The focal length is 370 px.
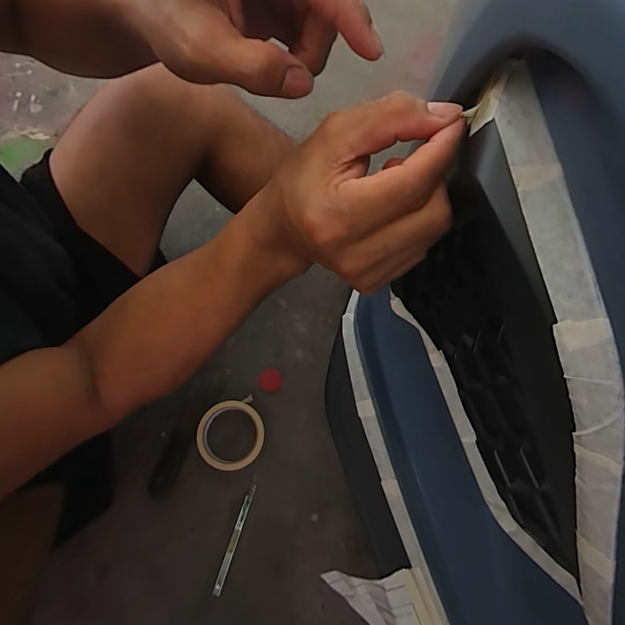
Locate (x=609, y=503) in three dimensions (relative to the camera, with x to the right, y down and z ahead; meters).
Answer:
(0.114, 0.074, 0.143)

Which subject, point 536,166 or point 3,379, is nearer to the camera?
point 536,166

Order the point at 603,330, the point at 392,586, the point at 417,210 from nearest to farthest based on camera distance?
the point at 603,330, the point at 417,210, the point at 392,586

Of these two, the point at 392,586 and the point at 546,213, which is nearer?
the point at 546,213

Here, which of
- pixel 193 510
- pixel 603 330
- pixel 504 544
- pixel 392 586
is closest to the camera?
pixel 603 330

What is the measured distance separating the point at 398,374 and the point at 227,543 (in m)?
0.385

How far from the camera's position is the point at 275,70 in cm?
18.4

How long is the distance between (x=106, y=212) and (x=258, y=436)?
0.368 m

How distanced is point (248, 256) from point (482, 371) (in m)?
0.209

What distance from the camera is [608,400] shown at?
13.0 cm

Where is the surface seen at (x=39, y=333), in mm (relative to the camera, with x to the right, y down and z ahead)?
(-217, 17, 295)

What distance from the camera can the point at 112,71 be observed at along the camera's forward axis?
0.323 meters

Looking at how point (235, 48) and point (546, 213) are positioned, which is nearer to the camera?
point (546, 213)

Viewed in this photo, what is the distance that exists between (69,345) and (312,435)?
0.363m

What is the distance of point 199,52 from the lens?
184 millimetres

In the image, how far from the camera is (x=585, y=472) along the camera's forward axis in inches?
5.79

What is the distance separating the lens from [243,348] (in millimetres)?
615

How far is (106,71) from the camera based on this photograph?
326 millimetres

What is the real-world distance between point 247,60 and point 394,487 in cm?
36.4

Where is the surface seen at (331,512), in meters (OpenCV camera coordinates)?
(0.027, 0.282, 0.523)

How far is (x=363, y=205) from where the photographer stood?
0.559 feet

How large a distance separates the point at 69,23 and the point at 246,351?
17.48 inches

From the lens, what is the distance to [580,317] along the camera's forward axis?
0.134 meters
